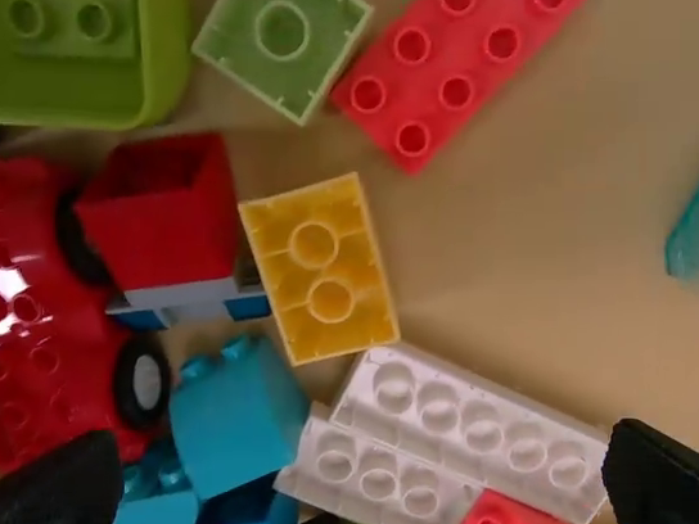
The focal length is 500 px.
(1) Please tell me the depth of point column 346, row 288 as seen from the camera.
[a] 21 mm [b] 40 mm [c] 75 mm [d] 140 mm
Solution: [d]
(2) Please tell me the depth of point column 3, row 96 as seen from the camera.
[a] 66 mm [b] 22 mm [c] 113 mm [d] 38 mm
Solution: [c]
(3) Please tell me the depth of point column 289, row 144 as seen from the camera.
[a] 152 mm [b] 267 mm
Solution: [a]
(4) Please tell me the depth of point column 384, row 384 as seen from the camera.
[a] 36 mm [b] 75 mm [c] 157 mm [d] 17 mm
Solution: [c]
